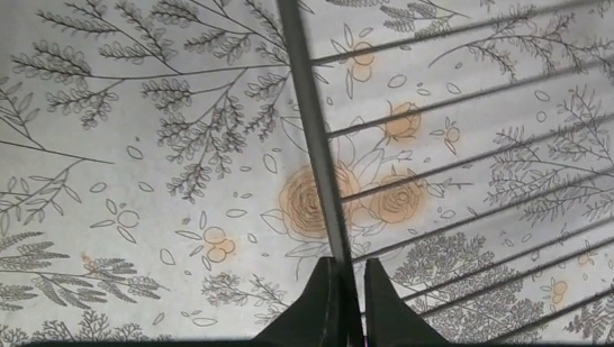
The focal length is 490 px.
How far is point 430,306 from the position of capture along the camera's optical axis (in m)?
0.27

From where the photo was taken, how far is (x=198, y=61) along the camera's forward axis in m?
0.21

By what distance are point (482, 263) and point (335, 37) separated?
154mm

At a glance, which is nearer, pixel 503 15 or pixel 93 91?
pixel 93 91

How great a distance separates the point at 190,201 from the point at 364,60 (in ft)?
0.33

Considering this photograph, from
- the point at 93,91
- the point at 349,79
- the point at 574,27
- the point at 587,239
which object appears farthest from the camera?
the point at 587,239

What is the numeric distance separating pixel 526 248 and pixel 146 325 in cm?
21.4

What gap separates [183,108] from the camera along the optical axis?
8.23 inches

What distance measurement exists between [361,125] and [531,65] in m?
0.10

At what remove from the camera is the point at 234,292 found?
238mm

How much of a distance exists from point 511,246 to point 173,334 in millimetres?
191

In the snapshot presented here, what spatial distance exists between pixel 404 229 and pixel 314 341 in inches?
7.10

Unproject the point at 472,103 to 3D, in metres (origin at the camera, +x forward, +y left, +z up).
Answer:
(0.242, -0.085, 0.036)

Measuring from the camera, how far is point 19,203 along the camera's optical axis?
8.04 inches

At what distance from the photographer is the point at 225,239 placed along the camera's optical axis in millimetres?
229

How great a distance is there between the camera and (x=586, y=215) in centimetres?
28.2

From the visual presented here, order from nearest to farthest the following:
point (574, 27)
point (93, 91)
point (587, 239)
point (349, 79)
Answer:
point (93, 91)
point (349, 79)
point (574, 27)
point (587, 239)

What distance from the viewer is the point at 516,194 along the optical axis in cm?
26.4

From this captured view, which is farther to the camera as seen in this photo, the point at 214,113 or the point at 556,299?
the point at 556,299

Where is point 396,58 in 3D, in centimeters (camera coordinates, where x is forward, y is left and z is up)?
(22.5, -4.2, 5.3)

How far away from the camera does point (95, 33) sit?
0.638 ft

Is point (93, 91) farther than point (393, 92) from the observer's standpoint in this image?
No

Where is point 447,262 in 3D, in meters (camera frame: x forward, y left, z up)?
(0.265, -0.079, -0.050)
